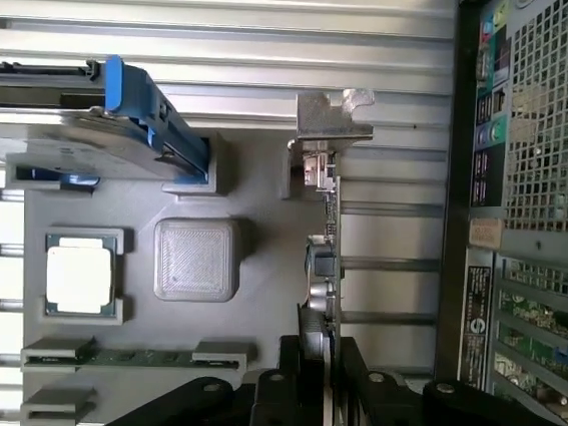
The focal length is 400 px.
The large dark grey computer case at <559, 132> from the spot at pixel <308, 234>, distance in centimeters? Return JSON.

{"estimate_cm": 15.3}

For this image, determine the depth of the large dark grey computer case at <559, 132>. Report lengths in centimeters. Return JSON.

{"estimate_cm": 18.1}

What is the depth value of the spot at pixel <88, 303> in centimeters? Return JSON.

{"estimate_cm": 26.0}

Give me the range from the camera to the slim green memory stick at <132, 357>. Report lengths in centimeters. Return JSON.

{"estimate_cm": 26.5}

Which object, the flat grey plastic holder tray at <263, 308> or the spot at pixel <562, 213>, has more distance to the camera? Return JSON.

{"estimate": "flat grey plastic holder tray at <263, 308>"}

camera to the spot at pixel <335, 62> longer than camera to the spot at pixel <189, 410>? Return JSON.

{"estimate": true}

